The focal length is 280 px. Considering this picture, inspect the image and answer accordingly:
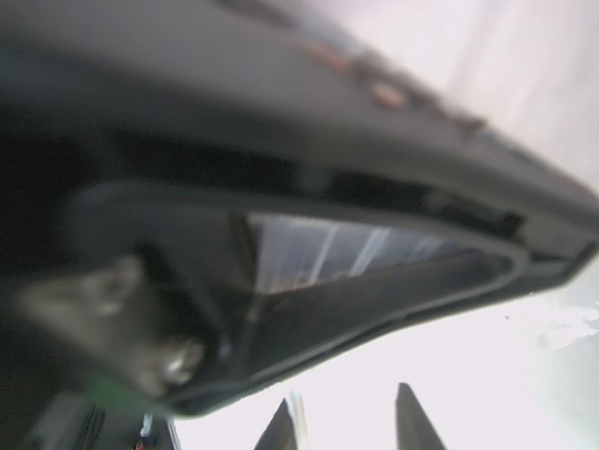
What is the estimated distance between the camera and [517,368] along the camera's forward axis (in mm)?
158

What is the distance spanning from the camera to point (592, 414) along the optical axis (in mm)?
132

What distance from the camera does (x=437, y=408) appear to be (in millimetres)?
177

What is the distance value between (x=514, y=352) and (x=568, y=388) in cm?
2.7

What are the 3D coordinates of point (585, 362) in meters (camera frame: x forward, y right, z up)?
(0.141, 0.159, -0.071)

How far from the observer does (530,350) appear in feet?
0.517

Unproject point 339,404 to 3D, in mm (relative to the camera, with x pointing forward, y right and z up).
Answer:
(220, 33, -137)

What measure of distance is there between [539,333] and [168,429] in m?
0.451

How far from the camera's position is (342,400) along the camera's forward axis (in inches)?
8.66

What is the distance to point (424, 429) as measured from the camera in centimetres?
7.0

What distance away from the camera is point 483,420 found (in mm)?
160

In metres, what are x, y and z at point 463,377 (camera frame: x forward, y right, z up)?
(0.175, 0.110, -0.095)

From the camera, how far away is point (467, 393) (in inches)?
6.69

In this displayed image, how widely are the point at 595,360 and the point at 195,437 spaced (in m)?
0.395

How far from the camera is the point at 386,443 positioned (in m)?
0.188
